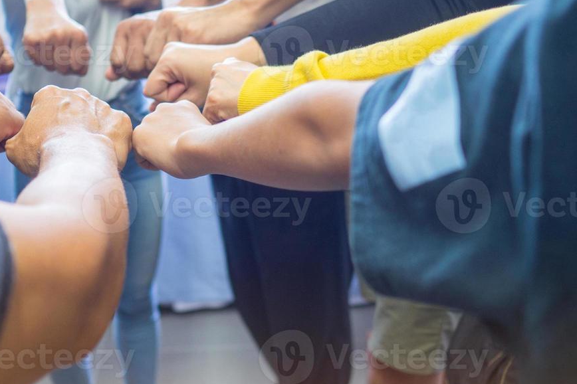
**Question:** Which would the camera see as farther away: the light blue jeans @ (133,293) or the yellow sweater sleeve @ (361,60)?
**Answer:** Probably the light blue jeans.

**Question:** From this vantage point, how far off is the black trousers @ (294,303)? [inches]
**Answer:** It's 80.6 in away.

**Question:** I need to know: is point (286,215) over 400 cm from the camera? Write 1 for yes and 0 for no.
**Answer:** 0

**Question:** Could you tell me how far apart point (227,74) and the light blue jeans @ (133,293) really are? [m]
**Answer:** Just about 0.824 m.

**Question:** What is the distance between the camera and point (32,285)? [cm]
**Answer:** Roughly 104.7 cm from the viewpoint.

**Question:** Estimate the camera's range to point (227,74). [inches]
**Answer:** Its depth is about 54.6 in.

